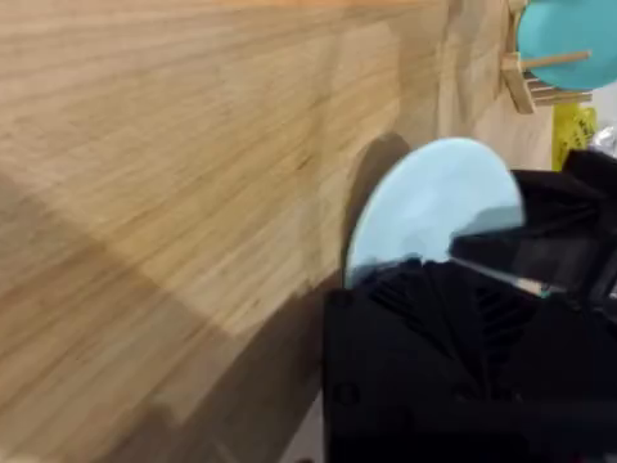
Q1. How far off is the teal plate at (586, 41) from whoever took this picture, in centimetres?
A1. 43.3 cm

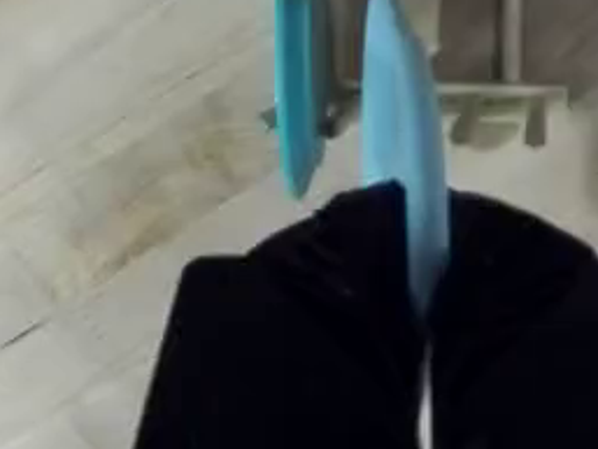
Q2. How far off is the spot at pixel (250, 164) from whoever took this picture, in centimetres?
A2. 40.1 cm

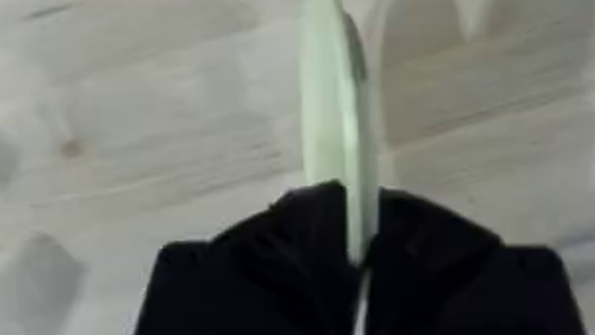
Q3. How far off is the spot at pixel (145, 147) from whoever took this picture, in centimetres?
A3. 45.6 cm

